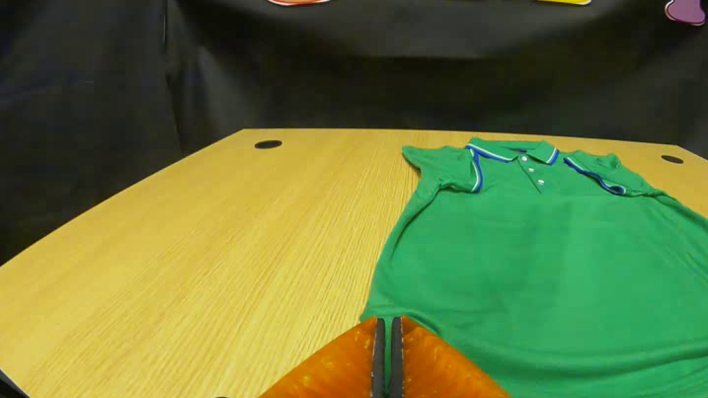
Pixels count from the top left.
A straight line from the green polo shirt at [572, 278] to the wooden table at [187, 258] would be 334 mm long.
Along the camera's viewing axis, the green polo shirt at [572, 278] is 199 mm out.
Between the surface at [331, 122] and the surface at [121, 216], the object deeper in the scene is the surface at [331, 122].
The depth of the wooden table at [187, 258] is 263 mm.
Of the surface at [451, 397] and the surface at [239, 68], the one in front from the camera's view is the surface at [451, 397].
